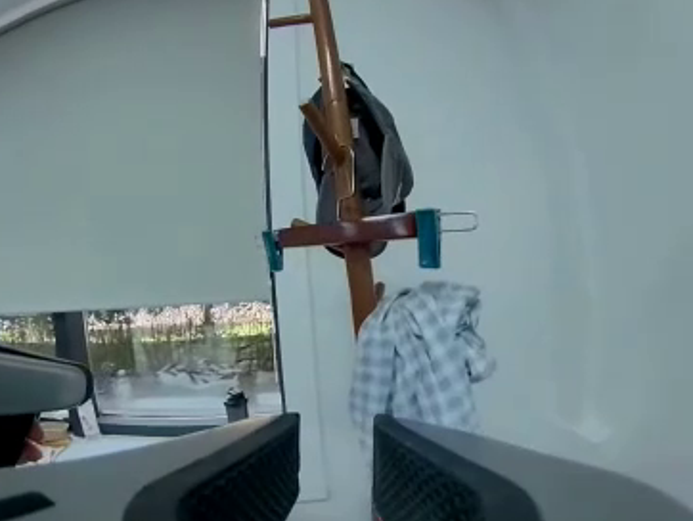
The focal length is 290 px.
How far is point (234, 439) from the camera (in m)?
0.079
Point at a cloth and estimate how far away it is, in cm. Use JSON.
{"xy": [422, 357], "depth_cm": 28.6}
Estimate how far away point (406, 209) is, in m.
0.860
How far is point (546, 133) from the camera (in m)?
0.875
